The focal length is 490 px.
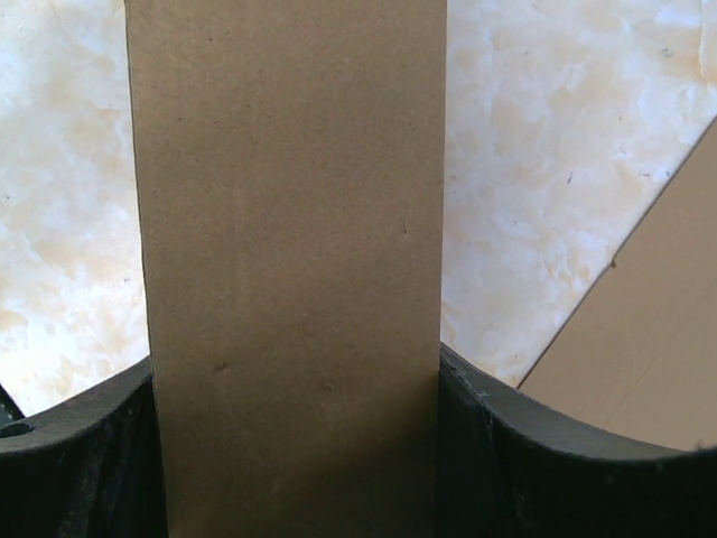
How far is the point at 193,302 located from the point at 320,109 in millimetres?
46

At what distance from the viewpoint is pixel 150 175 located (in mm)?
92

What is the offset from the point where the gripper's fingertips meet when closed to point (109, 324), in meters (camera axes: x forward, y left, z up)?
(0.136, 0.137, -0.012)

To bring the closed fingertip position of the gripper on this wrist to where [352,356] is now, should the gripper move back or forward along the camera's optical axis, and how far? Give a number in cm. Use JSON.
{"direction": "back", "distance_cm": 4.5}

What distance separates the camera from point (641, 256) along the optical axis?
0.975 feet

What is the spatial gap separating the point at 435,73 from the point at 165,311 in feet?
0.236

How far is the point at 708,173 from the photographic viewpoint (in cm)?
29.2

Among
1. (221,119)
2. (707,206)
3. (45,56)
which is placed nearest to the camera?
(221,119)

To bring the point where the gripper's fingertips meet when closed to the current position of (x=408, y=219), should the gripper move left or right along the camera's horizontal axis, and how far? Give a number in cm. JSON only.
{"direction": "right", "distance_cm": 2.5}

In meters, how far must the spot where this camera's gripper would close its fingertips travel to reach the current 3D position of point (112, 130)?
0.199

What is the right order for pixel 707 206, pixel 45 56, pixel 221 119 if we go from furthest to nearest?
pixel 707 206
pixel 45 56
pixel 221 119

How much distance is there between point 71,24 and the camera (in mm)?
255

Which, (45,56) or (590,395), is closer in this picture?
(45,56)

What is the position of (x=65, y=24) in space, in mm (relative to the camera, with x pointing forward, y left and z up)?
(255, 162, 136)

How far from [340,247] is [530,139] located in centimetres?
22.1

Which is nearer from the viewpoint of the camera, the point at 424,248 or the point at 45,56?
the point at 424,248

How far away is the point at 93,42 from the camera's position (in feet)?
0.844

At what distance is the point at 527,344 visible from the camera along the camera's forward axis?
0.303m

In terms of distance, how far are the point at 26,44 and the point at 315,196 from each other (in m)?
0.262

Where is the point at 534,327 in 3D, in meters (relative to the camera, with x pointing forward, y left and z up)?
(0.302, -0.106, -0.036)

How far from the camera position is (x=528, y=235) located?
29.2 cm

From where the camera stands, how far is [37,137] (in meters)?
0.263

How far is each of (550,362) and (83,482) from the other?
28.8 centimetres

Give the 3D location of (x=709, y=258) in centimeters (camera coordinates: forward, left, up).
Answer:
(30.0, -20.7, 0.6)

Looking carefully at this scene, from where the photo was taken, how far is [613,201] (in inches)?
11.51

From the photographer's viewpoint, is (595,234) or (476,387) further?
(595,234)
